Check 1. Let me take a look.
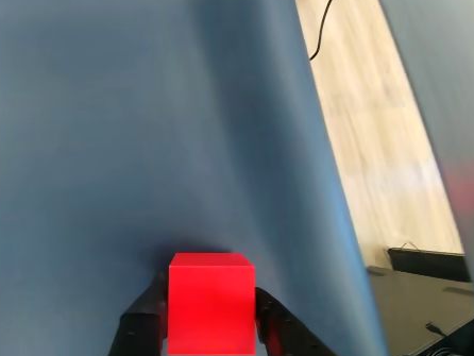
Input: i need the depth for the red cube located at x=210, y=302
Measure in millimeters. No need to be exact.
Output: 113
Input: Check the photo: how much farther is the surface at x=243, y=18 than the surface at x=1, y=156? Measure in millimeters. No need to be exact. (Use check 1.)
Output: 52
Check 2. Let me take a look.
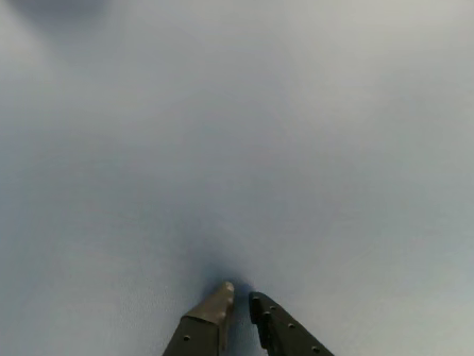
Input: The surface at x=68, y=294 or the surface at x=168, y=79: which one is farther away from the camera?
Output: surface at x=168, y=79
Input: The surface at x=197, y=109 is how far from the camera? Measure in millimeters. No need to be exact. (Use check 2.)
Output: 132
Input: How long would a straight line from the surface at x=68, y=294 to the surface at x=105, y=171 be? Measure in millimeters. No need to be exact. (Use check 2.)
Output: 60
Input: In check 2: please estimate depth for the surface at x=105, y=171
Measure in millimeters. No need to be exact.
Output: 120
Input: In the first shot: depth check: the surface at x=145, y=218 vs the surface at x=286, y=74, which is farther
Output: surface at x=286, y=74
